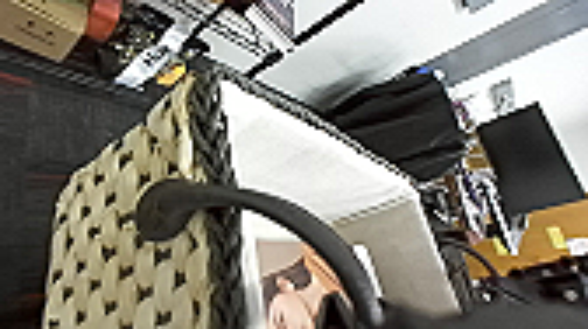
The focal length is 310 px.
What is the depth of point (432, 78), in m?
1.490
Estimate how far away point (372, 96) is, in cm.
163.2
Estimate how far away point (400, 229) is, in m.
0.403
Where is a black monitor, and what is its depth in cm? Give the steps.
Location: (537, 176)
Edge pixels: (513, 112), (545, 205)
Apparent size = sqrt((545 - 513)^2 + (205 - 112)^2) = 98 px
Physical size ≈ 55.3 cm
Distance = focal length * physical size / apparent size = 310 * 55.3 / 98 = 174.9 cm
